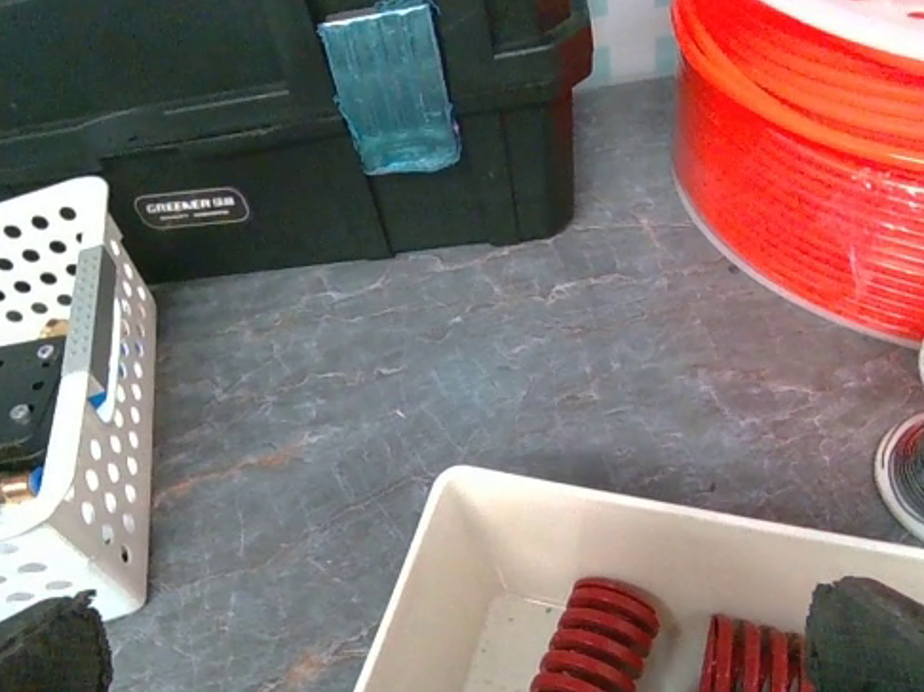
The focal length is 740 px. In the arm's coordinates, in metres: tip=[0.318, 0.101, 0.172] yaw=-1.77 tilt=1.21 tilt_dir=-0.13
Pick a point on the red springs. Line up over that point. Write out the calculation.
Red springs: pixel (590, 677)
Going straight down, the gripper lands: below the image
Gap right in the image ≈ 0.021 m
Gap up in the image ≈ 0.039 m
Image right, in the arm's axes = (cos(yaw), sin(yaw)) = (cos(-1.77), sin(-1.77)) = (-0.198, -0.980)
Image up, in the arm's axes = (-sin(yaw), cos(yaw)) = (0.980, -0.198)
Move = gap right × image right + gap up × image up = 0.021 × (-0.198, -0.980) + 0.039 × (0.980, -0.198) = (0.034, -0.028) m
New position = tip + move = (0.318, 0.101) + (0.034, -0.028) = (0.352, 0.073) m
Distance to move = √(0.034² + (-0.028)²) = 0.044 m
Lined up to begin with (within 0.02 m)? 0.044 ≥ 0.02, so no
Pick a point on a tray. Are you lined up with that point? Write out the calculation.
Tray: pixel (662, 533)
Going straight down, the gripper lands: below the image
Gap right in the image ≈ 0.045 m
Gap up in the image ≈ 0.067 m
Image right, in the arm's axes = (cos(yaw), sin(yaw)) = (cos(-1.77), sin(-1.77)) = (-0.198, -0.980)
Image up, in the arm's axes = (-sin(yaw), cos(yaw)) = (0.980, -0.198)
Move = gap right × image right + gap up × image up = 0.045 × (-0.198, -0.980) + 0.067 × (0.980, -0.198) = (0.057, -0.057) m
New position = tip + move = (0.318, 0.101) + (0.057, -0.057) = (0.375, 0.044) m
Distance to move = √(0.057² + (-0.057)²) = 0.081 m
Lined up (within 0.02 m)? 0.081 ≥ 0.02, so no
